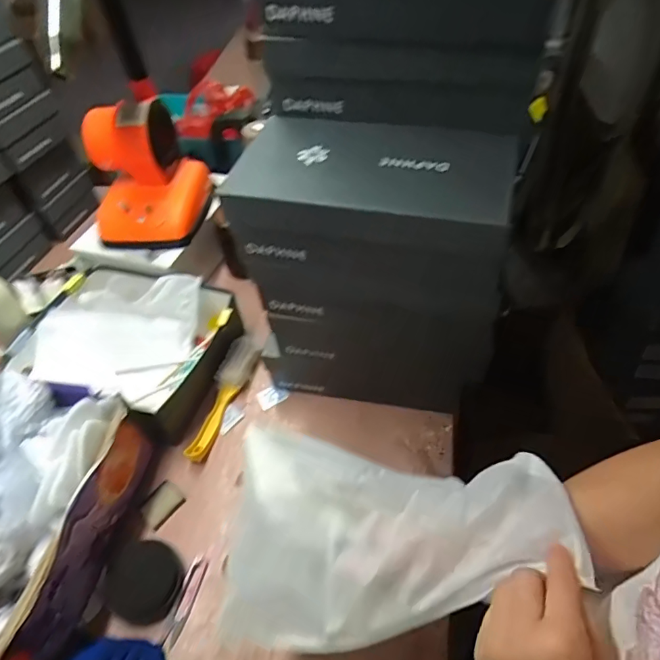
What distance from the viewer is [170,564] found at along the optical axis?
62.4cm

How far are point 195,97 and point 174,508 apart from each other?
90.5cm

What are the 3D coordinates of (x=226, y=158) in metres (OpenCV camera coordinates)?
(-0.222, -0.366, 1.031)

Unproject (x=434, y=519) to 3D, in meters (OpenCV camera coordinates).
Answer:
(0.090, 0.162, 0.414)

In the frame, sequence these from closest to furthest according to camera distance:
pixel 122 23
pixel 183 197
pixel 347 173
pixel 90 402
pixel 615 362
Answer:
pixel 347 173
pixel 90 402
pixel 122 23
pixel 183 197
pixel 615 362

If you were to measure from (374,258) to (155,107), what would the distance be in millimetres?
530

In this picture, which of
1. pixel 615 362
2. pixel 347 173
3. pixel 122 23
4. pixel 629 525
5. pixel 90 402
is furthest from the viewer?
pixel 615 362

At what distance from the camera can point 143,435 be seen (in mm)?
677

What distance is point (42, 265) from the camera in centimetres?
105.1

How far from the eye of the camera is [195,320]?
841 mm

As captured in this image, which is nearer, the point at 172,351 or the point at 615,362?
the point at 172,351

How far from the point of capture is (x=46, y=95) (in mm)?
890

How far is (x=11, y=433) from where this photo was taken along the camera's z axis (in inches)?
22.86

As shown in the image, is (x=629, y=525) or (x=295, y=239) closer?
(x=629, y=525)

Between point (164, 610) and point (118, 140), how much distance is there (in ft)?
2.351

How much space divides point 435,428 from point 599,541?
0.356m

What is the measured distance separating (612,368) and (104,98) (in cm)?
120.0

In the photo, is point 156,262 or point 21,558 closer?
point 21,558

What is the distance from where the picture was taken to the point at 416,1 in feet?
1.601

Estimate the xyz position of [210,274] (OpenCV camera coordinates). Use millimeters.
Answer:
(-243, -114, 983)

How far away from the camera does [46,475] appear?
550 millimetres

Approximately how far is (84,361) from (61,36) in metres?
0.489

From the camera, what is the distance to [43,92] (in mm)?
891
